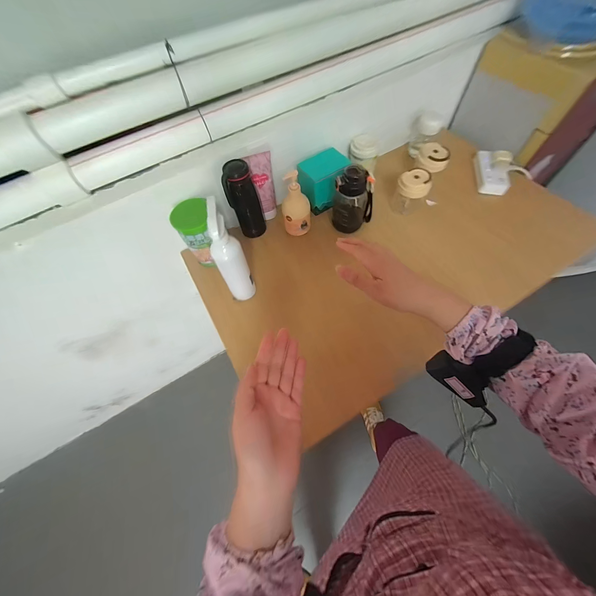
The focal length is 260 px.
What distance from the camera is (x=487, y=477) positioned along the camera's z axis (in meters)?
1.015

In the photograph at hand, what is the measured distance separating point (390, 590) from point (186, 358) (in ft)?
4.227

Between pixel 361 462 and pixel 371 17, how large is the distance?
147.9 cm

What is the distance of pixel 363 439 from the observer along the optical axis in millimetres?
1135

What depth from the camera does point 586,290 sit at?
109.7 cm

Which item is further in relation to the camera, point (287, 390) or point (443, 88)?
point (443, 88)

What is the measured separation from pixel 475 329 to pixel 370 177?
447 mm

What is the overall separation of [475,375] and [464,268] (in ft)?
1.429

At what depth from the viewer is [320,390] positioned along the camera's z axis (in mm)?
542

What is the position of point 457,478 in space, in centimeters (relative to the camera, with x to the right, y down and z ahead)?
(31.7, 35.7, 50.9)

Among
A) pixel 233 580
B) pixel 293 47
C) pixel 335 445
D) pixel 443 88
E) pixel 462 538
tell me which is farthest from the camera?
pixel 335 445

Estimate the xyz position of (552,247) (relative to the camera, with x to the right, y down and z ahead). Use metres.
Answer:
(0.634, -0.127, 0.639)

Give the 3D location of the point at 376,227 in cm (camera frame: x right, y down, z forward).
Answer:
(22.3, -19.9, 72.7)

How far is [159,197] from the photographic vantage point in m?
0.616

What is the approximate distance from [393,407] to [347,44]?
1.252 meters

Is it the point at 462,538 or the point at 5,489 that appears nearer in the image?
the point at 462,538

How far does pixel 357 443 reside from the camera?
1136 mm

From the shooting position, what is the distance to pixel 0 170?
0.439m

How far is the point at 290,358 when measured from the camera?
32.4 centimetres

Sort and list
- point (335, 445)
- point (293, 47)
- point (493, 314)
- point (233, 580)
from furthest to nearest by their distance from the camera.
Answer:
point (335, 445) > point (293, 47) > point (493, 314) > point (233, 580)

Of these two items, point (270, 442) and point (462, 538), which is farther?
point (462, 538)

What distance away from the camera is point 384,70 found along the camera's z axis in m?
0.698

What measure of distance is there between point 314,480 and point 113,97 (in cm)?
139.3
